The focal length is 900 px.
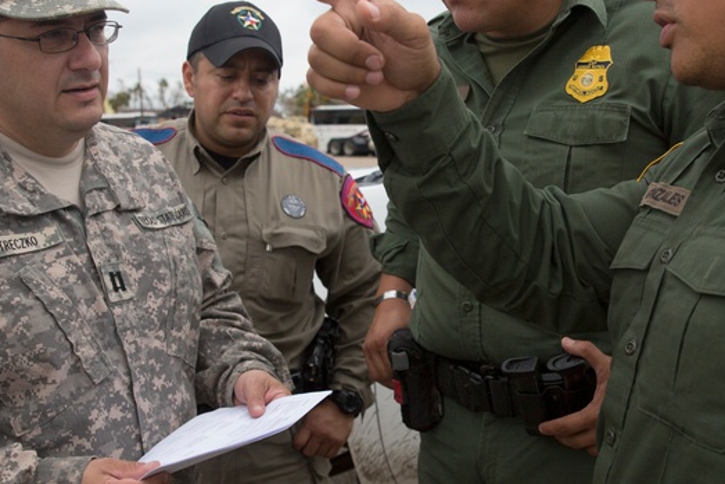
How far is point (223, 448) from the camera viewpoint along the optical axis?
159 cm

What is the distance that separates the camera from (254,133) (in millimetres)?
3046

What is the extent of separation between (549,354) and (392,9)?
0.96m

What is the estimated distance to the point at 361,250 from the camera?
3.10 metres

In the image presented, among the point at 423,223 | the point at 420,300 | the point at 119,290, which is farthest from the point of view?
the point at 420,300

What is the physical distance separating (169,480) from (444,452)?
78 cm

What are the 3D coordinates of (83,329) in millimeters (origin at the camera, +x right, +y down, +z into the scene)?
(-565, 178, 1858)

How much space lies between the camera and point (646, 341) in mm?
1291

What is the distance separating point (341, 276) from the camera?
10.2ft

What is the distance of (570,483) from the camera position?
2026 mm

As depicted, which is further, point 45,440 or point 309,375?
point 309,375

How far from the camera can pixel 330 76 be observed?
147 cm

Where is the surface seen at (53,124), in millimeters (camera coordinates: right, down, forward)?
(-648, -247, 1933)

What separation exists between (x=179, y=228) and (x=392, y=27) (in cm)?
93

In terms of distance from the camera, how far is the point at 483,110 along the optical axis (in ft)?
7.71

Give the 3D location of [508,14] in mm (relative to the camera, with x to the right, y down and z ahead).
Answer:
(374, -583, 2294)

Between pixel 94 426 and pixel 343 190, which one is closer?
pixel 94 426

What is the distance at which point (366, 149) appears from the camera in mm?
38497

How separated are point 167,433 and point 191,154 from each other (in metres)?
1.32

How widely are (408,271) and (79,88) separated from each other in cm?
117

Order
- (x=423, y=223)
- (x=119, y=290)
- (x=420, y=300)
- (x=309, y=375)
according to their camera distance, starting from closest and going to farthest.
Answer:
(x=423, y=223), (x=119, y=290), (x=420, y=300), (x=309, y=375)

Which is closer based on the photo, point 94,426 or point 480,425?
point 94,426

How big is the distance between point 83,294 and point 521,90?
1175 millimetres
